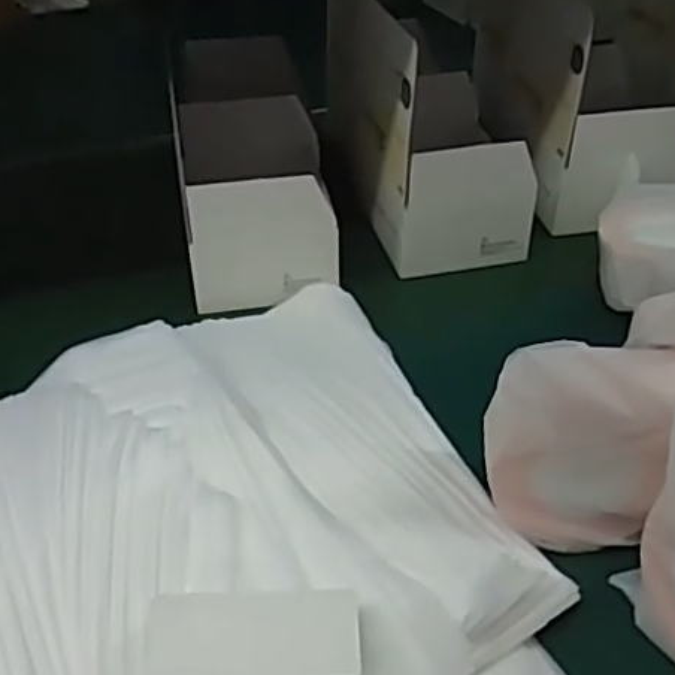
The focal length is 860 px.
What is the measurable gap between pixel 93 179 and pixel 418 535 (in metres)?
0.688

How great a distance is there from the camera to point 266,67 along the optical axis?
0.864 metres

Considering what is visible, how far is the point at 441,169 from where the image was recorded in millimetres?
671

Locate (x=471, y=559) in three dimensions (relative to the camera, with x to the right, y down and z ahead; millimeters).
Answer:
(69, 114, 446)

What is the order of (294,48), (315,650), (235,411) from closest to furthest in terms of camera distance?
(315,650)
(235,411)
(294,48)

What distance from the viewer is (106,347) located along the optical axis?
0.555 metres

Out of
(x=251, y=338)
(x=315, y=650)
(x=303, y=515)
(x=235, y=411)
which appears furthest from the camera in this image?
(x=251, y=338)

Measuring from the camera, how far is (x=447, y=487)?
0.509 metres

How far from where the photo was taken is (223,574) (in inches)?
16.07

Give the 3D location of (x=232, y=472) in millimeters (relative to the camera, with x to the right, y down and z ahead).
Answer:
(-56, 72, 457)

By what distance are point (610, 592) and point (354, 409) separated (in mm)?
183

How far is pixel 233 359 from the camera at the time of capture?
55.4 cm

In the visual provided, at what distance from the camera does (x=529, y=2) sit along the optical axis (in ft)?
2.452

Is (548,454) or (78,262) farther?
(78,262)

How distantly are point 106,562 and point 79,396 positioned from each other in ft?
0.405

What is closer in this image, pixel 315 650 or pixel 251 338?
pixel 315 650

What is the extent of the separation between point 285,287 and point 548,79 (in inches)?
11.27

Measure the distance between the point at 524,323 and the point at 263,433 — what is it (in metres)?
0.373

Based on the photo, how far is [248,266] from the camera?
2.213 ft

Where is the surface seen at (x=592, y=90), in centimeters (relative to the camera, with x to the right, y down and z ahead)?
(26.0, -25.3, 87.6)

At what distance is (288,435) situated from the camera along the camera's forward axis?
50.0 cm

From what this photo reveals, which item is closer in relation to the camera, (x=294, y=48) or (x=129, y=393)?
(x=129, y=393)

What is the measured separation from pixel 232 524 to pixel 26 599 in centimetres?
10.5
